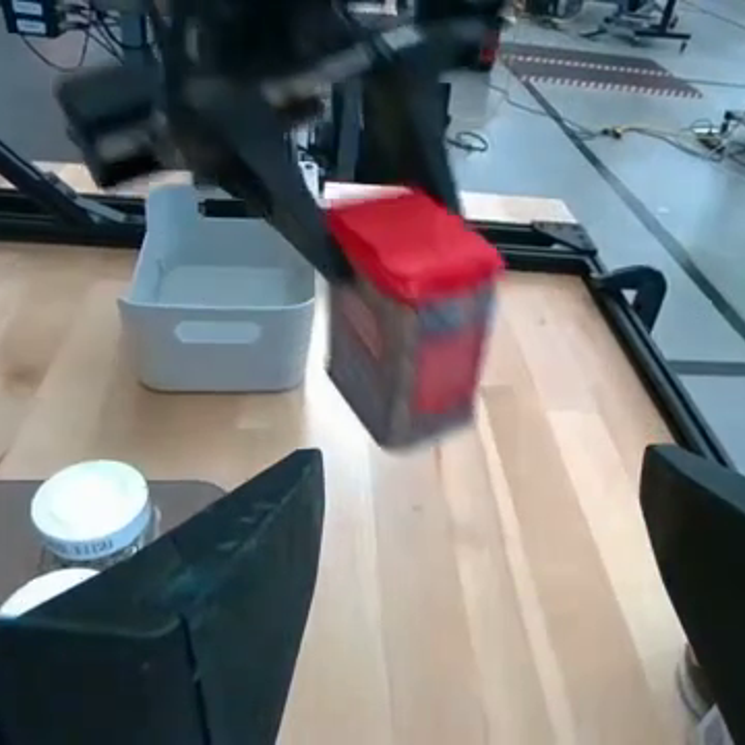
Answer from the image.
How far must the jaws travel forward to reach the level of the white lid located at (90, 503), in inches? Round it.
Close to 6 in.

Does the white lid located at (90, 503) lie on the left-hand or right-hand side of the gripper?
Left, as far as I can tell.

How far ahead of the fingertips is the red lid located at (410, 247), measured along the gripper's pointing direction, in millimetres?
The red lid located at (410, 247): 138 mm.

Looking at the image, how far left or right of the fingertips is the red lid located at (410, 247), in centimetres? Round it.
1 cm to the left or so.

